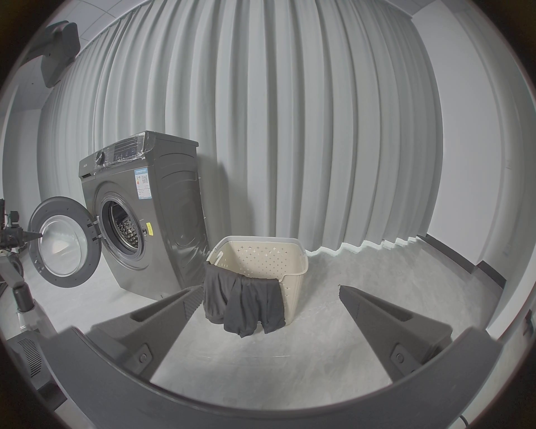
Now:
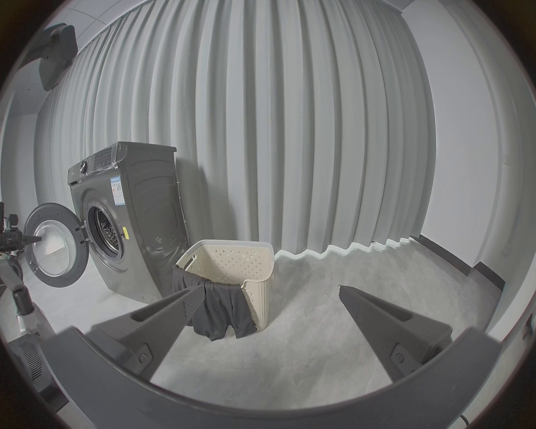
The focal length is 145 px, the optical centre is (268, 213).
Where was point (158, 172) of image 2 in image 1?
[182, 166]
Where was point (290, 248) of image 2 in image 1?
[306, 245]
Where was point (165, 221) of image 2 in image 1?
[188, 216]
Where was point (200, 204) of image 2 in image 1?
[218, 201]
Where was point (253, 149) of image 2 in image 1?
[274, 147]
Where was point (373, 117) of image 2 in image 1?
[387, 120]
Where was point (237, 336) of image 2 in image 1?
[265, 331]
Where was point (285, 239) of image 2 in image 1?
[302, 236]
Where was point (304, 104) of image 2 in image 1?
[324, 106]
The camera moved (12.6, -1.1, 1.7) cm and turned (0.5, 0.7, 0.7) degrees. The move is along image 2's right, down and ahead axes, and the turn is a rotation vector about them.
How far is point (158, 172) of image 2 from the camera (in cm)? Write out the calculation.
Match in image 1: (182, 166)
Lens distortion: too large to triangulate
Estimated depth ~ 60.7 cm
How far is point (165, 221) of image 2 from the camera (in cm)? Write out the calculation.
Match in image 1: (188, 216)
Lens distortion: too large to triangulate
Estimated depth ~ 67.3 cm
